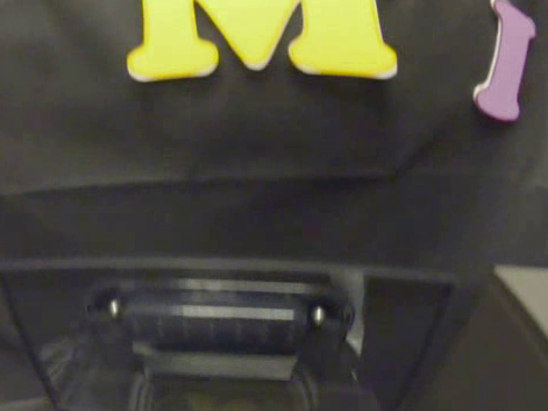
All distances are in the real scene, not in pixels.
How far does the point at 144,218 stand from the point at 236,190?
0.467ft

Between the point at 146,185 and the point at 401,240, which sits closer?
the point at 146,185

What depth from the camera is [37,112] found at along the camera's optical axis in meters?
0.43

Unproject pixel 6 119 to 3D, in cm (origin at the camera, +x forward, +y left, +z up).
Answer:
(42.7, 36.5, 16.8)

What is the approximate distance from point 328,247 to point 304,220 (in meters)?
0.07

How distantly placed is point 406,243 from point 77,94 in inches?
22.20

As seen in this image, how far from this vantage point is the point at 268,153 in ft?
1.69

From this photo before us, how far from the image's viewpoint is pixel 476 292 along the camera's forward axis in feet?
2.14

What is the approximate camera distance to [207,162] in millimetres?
508

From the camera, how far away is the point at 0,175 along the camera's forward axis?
0.46 metres

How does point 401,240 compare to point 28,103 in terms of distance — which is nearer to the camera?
point 28,103

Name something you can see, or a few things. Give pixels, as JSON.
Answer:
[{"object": "lid", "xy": [214, 348]}]

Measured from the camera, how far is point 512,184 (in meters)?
0.59

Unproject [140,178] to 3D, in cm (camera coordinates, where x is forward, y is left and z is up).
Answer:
(50.3, 18.3, 4.8)

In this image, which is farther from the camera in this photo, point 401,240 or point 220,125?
point 401,240

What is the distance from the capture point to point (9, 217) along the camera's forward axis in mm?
490

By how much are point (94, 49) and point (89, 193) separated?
0.24m

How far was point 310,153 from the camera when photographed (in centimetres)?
52.4
